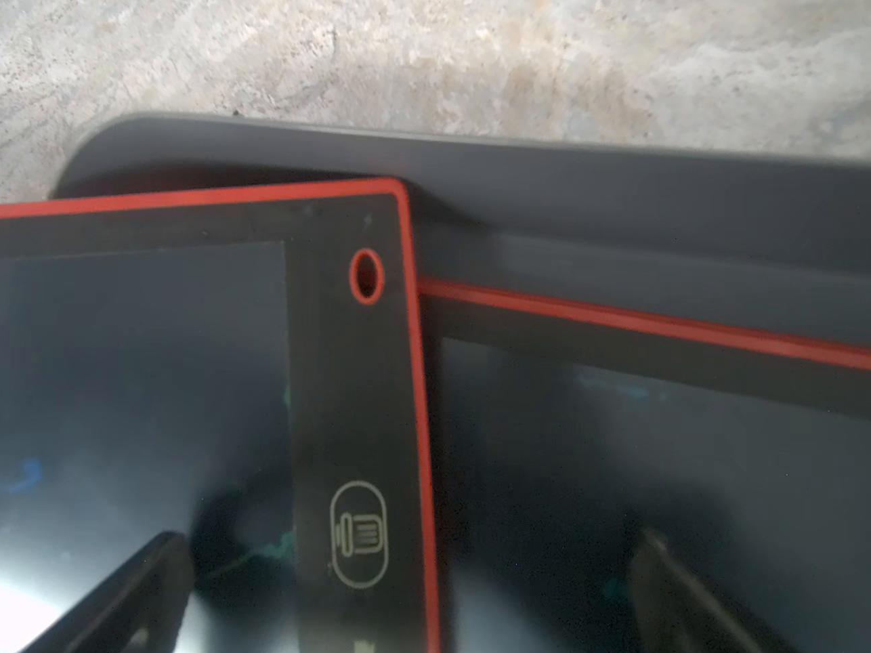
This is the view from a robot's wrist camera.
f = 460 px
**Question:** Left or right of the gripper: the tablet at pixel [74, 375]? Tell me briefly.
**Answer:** Left for the tablet at pixel [74, 375].

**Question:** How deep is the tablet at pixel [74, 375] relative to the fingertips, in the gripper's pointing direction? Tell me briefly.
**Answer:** 0.8 inches along the approach axis.

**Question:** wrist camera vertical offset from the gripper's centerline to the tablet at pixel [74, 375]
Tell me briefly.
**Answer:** Target offset 1.1 inches up.

